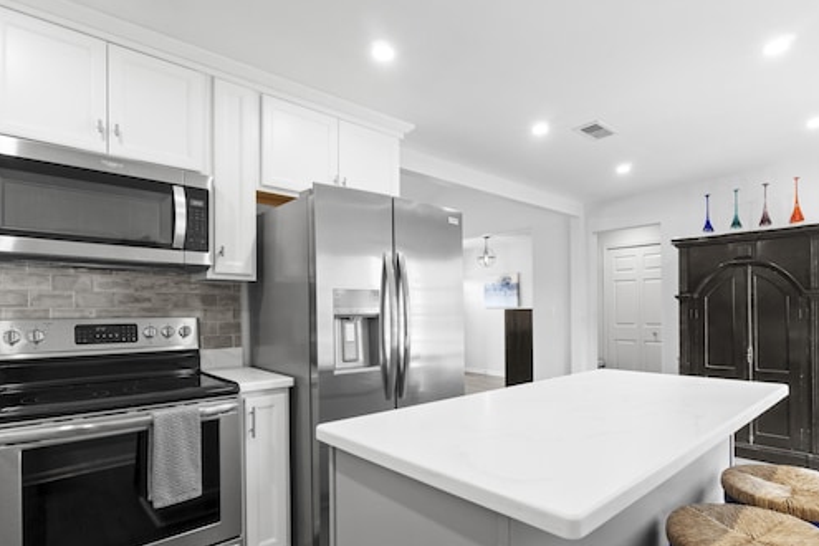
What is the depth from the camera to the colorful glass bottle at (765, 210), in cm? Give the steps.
Edge pixels: (765, 182), (765, 227)
Physical size across the line of sight: about 38.5 cm
Size in pixels = 227 - 182 = 45 px
Focal length: about 480 px
Depth = focal length * physical size / size in pixels = 480 * 38.5 / 45 = 410.7 cm
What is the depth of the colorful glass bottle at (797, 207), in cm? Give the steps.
Edge pixels: (797, 176), (797, 223)
Physical size across the line of sight: about 38.9 cm
Size in pixels = 223 - 176 = 47 px
Depth = focal length * physical size / size in pixels = 480 * 38.9 / 47 = 397.3 cm
